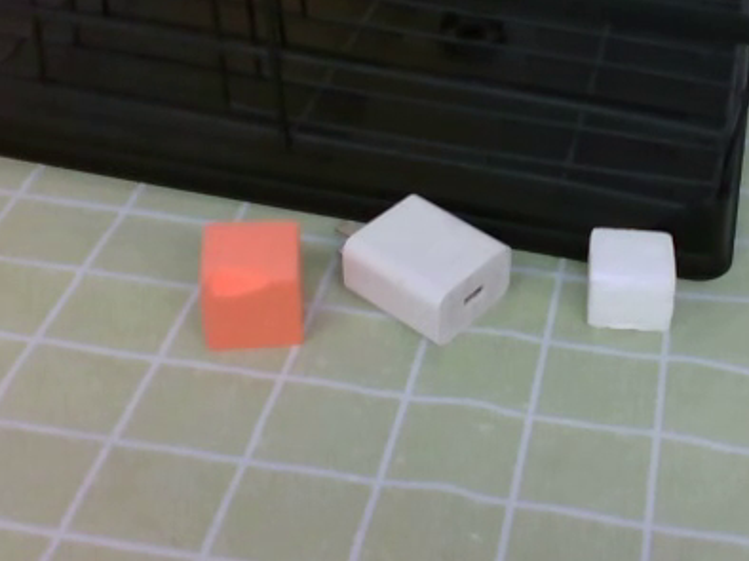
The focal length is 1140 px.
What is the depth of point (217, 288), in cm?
44.3
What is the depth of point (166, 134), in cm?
52.7
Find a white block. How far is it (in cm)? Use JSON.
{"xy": [417, 261], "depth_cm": 47.0}
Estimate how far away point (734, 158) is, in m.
0.548
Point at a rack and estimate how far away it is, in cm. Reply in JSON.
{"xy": [538, 63], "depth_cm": 60.6}
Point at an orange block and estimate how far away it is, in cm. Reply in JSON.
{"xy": [251, 257], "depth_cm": 45.3}
